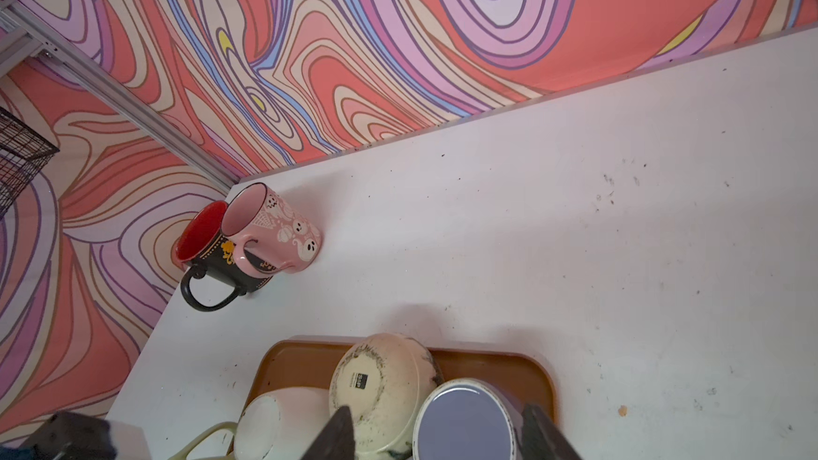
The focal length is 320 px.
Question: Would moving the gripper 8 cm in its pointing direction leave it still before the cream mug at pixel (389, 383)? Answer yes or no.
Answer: yes

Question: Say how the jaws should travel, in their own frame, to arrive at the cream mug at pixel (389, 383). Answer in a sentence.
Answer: It's 3.9 cm left, 12.7 cm down and 12.3 cm forward in the gripper's frame.

